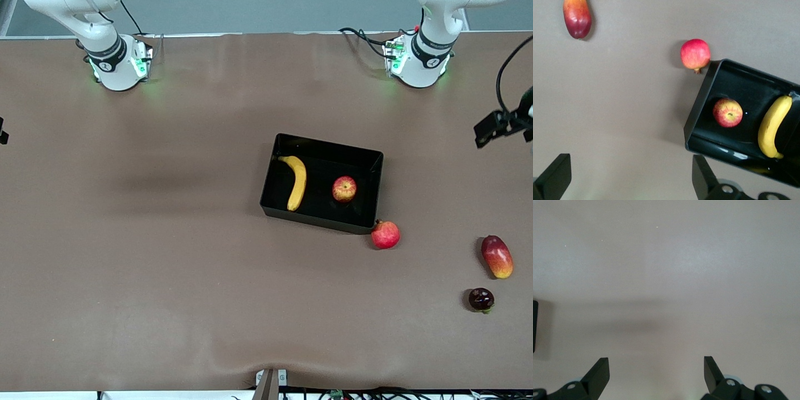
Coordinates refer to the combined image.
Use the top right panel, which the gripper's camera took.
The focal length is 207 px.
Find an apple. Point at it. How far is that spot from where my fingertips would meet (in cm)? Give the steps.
Where the fingertips would meet: at (631, 165), depth ≈ 16.4 cm
Apple: at (727, 113), depth ≈ 52.7 cm
Ahead = object depth − fingertip depth = 52.7 − 16.4 = 36.3 cm
Right of the fingertips ≈ 22.3 cm
Down from the fingertips ≈ 0.3 cm
Total distance = √(ahead² + right² + down²) = √(36.3² + 22.3² + 0.3²) = 42.6 cm
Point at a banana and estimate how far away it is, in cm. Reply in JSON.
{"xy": [772, 126], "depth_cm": 55.1}
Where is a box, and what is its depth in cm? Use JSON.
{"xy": [699, 111], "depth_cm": 49.8}
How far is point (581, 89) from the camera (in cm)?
60.2
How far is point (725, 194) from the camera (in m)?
0.101
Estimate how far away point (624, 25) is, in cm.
56.1
